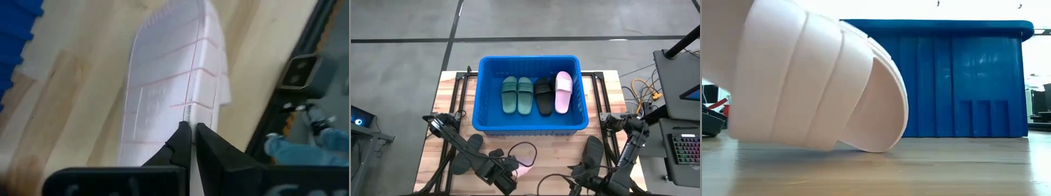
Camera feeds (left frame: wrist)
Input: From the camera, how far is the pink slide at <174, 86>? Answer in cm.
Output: The depth is 12.9 centimeters.
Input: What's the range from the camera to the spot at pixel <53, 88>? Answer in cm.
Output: Maybe 21.8 centimeters.
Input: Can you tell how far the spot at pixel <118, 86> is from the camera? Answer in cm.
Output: Its depth is about 22.4 centimeters.
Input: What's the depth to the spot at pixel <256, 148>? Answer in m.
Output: Depth: 0.243 meters.
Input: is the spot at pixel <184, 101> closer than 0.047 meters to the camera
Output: nope
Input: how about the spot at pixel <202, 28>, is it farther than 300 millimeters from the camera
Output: nope
